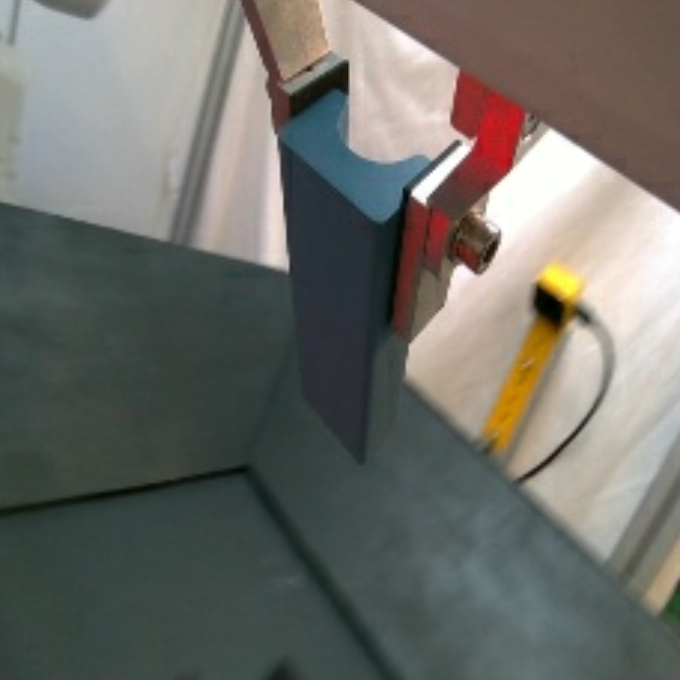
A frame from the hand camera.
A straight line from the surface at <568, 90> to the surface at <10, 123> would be 654 mm long.
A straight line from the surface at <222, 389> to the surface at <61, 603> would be 250 mm long.
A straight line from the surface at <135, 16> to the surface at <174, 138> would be 185 mm long.
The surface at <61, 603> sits 350 mm from the camera.
